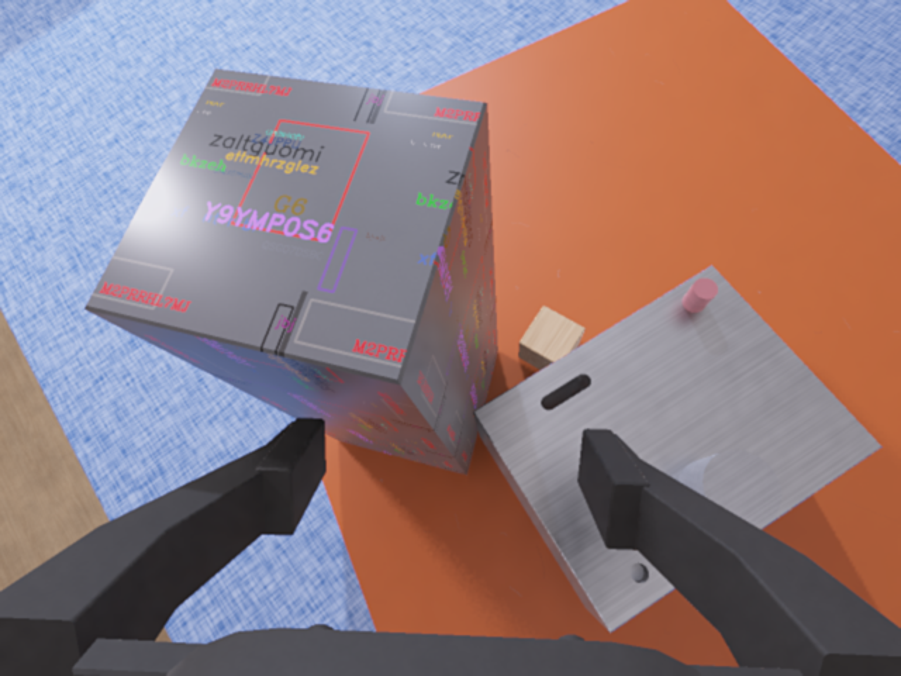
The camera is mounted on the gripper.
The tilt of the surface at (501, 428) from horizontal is 0°.
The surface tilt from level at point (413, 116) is 0°.
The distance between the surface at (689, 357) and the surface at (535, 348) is 3 inches.
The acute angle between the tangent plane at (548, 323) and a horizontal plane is 0°.
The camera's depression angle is 69°.
